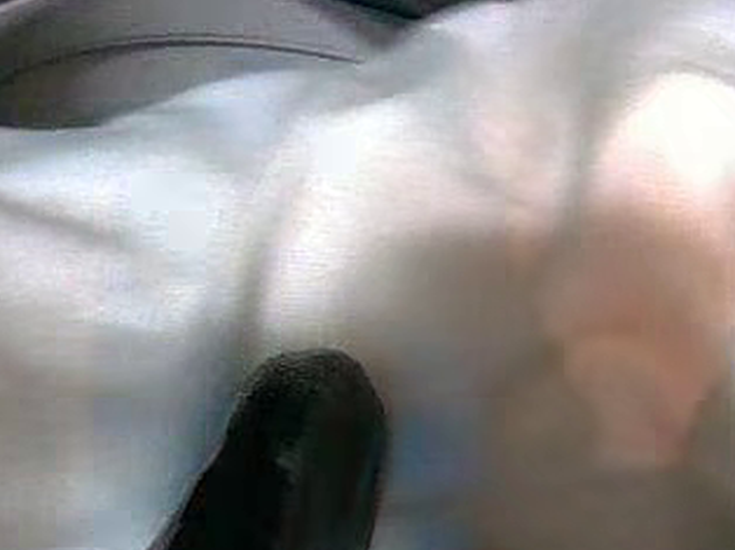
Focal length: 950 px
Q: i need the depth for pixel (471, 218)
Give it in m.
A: 0.126 metres.
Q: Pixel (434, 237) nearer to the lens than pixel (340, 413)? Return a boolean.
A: False
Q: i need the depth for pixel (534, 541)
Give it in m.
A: 0.099 metres.
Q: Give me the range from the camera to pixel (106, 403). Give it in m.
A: 0.109 metres.
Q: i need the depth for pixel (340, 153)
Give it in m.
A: 0.132 metres.
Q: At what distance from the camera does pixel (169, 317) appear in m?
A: 0.118 metres.
